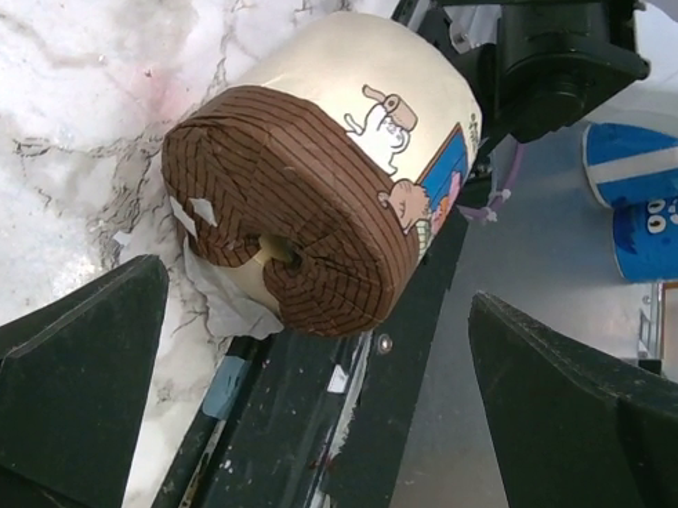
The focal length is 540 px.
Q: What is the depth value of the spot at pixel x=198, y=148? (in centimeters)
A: 20.4 cm.
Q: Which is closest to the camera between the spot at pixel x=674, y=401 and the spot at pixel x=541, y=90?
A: The spot at pixel x=674, y=401.
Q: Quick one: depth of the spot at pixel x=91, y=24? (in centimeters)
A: 23.8 cm.
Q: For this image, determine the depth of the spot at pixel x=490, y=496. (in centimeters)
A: 40.6 cm.
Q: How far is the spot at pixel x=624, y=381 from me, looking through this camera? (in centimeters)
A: 9.0 cm.
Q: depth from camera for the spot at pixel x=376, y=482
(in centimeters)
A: 32.4 cm.
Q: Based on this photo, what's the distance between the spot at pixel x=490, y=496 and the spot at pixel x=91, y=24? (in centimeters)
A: 39.9 cm.
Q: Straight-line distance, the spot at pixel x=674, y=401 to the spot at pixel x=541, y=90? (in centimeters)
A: 25.8 cm.
